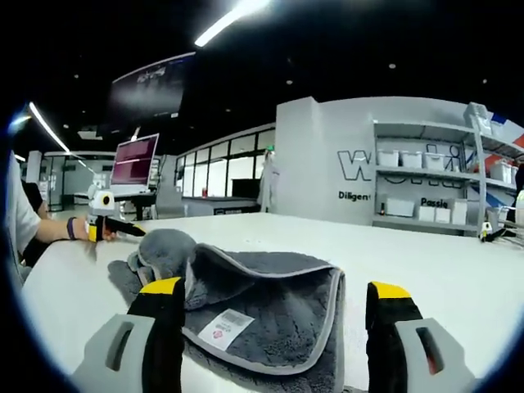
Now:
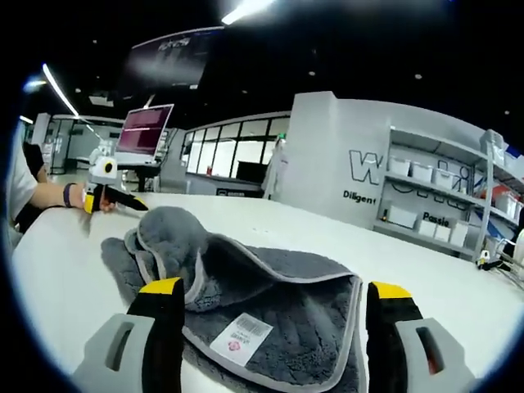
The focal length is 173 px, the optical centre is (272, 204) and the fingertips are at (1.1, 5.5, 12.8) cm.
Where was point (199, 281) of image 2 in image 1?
[189, 284]
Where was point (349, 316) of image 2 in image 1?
[329, 306]
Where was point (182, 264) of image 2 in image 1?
[175, 274]
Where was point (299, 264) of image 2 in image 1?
[276, 262]
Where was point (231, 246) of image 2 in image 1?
[212, 253]
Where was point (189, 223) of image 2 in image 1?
[182, 239]
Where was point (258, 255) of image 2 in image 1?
[235, 257]
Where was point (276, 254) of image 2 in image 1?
[253, 256]
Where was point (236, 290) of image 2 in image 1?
[221, 290]
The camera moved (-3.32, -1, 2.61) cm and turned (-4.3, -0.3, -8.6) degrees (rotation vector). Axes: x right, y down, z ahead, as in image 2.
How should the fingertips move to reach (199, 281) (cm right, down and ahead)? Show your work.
In image 1: (189, 284)
Lens distortion: too large to triangulate
Depth ≈ 13.4 cm
Right of the camera ≈ -6.6 cm
Down from the camera ≈ 6.9 cm
From the fingertips = (right, down, depth) - fingertips = (-6.6, 6.9, 13.4) - (1.1, 5.5, 12.8) = (-7.7, 1.4, 0.6) cm
Between the fingers? no
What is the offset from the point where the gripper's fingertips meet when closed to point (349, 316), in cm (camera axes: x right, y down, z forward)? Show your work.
In image 1: (329, 306)
Lens distortion: too large to triangulate
Depth ≈ 13.5 cm
Right of the camera ≈ 7.8 cm
Down from the camera ≈ 11.4 cm
From the fingertips = (right, down, depth) - fingertips = (7.8, 11.4, 13.5) - (1.1, 5.5, 12.8) = (6.7, 5.9, 0.7) cm
Between the fingers? no
